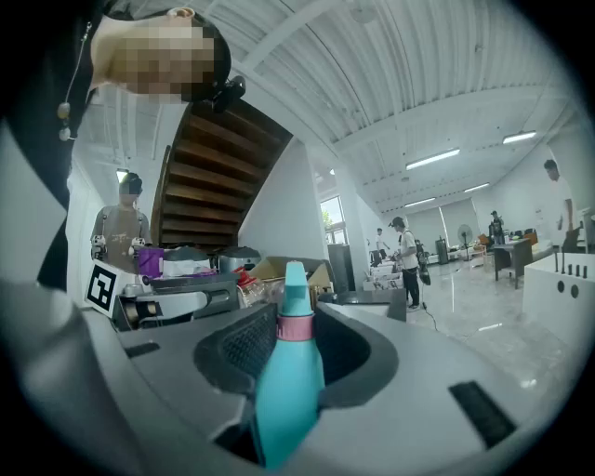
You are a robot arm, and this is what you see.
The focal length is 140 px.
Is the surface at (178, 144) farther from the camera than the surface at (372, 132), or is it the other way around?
the surface at (372, 132)
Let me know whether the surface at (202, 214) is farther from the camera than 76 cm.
yep
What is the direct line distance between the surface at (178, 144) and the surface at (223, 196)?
88 cm
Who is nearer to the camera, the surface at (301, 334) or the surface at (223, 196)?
the surface at (301, 334)
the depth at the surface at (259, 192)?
207 cm
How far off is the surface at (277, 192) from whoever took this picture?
184 cm
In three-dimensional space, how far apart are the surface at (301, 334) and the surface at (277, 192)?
190 cm
